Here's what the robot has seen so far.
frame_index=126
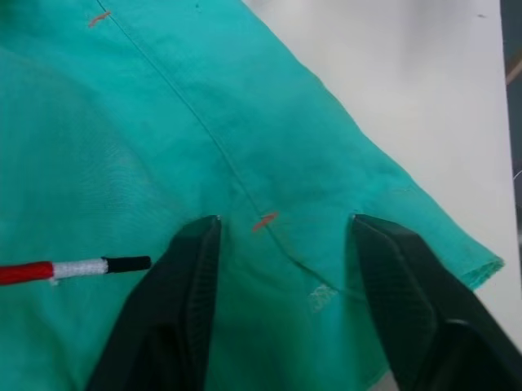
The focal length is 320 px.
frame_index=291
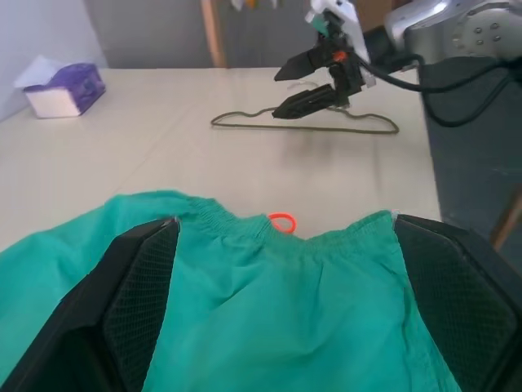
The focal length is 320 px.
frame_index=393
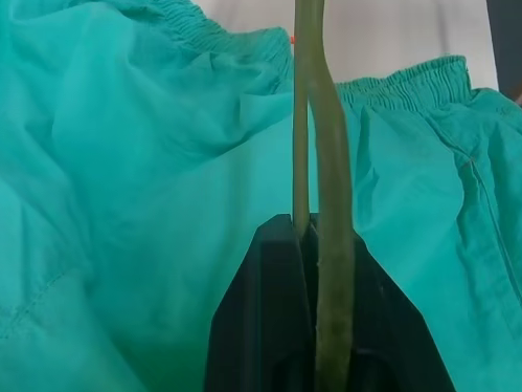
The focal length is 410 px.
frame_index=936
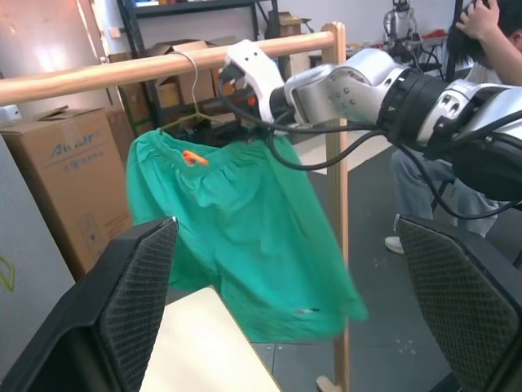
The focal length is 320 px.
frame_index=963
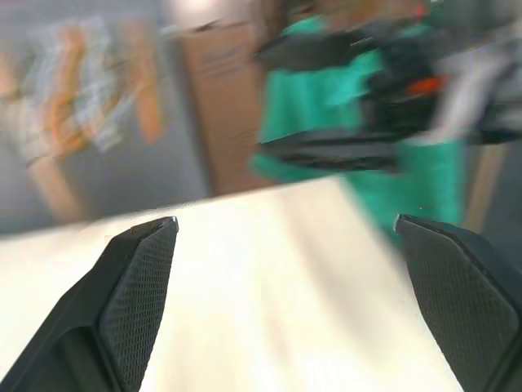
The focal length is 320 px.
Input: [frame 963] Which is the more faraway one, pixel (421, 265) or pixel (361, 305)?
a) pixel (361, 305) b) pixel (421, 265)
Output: a) pixel (361, 305)
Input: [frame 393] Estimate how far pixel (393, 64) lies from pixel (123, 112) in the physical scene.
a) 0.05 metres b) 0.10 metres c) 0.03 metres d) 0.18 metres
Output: d) 0.18 metres
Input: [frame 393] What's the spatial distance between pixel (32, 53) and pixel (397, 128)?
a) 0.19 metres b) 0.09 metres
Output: a) 0.19 metres
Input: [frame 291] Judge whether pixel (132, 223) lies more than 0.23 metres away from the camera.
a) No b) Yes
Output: b) Yes
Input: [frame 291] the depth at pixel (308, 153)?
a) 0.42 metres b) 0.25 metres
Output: a) 0.42 metres
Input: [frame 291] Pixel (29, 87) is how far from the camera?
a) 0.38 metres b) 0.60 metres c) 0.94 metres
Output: b) 0.60 metres
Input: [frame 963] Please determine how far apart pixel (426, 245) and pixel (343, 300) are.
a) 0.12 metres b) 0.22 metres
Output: b) 0.22 metres
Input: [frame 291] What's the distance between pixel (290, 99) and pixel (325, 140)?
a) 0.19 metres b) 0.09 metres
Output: b) 0.09 metres
